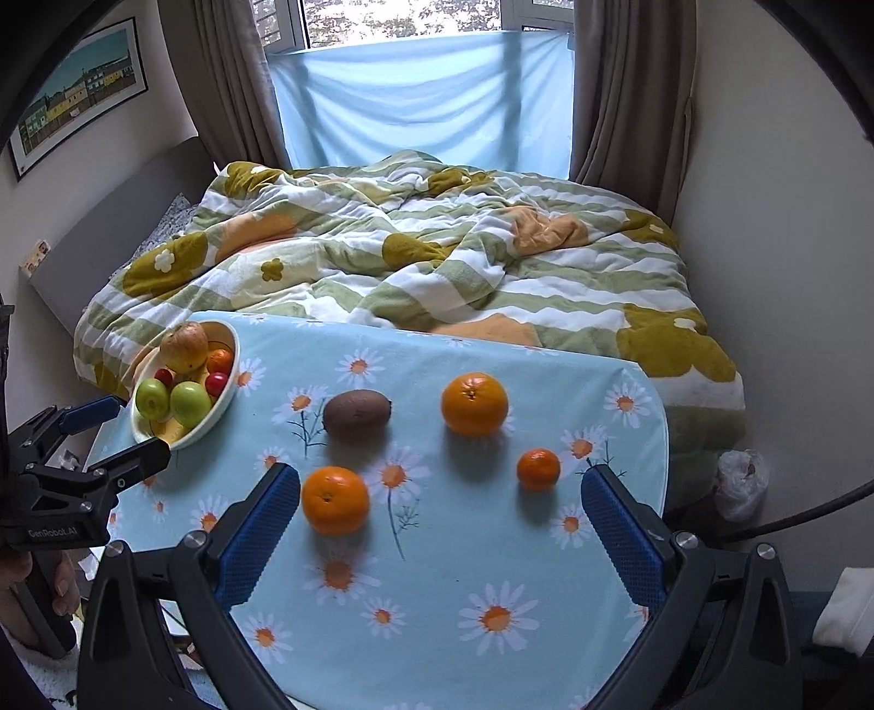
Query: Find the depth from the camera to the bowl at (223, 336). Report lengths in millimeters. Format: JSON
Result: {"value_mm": 389}
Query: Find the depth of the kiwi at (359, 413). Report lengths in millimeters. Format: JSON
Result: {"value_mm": 293}
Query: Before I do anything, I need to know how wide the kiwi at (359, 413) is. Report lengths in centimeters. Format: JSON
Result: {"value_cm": 4.5}
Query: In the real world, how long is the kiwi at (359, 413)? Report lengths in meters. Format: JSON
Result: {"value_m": 0.063}
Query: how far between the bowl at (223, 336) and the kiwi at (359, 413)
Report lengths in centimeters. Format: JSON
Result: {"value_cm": 25.7}
